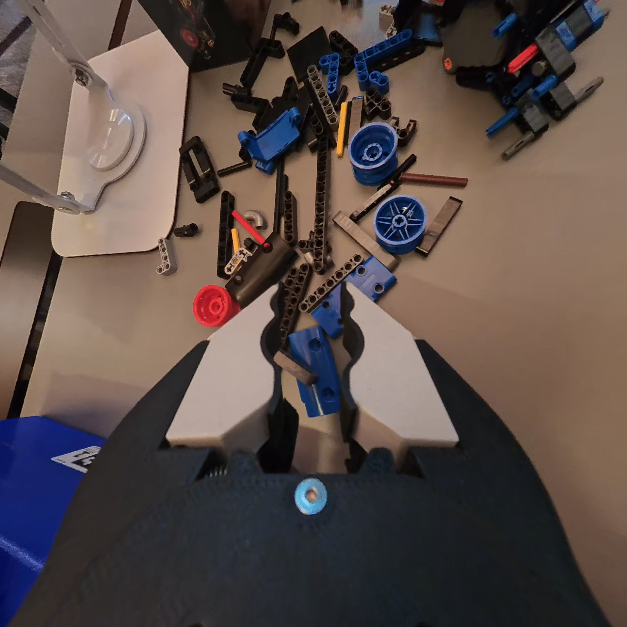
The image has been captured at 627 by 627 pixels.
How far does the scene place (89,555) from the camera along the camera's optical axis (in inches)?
1.78

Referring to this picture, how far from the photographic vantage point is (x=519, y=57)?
11.9 cm

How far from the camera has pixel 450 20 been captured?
14.4 centimetres

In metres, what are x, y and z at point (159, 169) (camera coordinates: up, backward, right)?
(0.133, -0.244, -0.143)

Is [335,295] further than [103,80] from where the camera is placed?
No

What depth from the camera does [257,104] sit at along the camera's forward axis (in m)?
0.213

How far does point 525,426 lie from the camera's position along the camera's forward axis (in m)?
0.141

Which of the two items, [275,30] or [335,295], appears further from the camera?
[275,30]

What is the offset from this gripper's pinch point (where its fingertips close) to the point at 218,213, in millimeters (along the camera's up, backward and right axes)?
(69, -71, -81)

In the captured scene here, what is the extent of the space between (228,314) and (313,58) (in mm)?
208

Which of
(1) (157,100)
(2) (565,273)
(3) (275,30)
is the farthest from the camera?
(1) (157,100)

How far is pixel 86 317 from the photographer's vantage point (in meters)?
0.260

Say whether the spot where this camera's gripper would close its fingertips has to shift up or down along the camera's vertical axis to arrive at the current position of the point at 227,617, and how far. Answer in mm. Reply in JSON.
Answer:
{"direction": "down", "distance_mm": 58}

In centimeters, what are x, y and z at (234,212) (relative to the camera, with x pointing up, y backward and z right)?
(8.1, -21.1, -6.3)

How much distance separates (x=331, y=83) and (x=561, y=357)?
23.0 cm

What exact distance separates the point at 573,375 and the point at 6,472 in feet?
1.081

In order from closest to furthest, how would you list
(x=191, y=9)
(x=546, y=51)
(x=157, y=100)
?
(x=546, y=51)
(x=191, y=9)
(x=157, y=100)

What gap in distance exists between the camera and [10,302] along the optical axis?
0.302m

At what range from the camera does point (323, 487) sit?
2.00 inches

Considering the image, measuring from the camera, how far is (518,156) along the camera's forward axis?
6.13 inches

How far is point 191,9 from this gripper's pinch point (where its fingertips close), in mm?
233

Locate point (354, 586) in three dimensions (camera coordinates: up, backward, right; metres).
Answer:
(-0.041, -0.039, 0.006)

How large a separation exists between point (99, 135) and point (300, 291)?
27.5cm

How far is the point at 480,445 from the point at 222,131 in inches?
11.03

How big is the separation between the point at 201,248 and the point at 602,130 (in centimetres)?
26.9

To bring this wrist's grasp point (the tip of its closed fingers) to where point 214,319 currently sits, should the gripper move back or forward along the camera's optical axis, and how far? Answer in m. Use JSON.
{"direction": "forward", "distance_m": 0.046}

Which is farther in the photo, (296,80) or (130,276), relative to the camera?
(130,276)
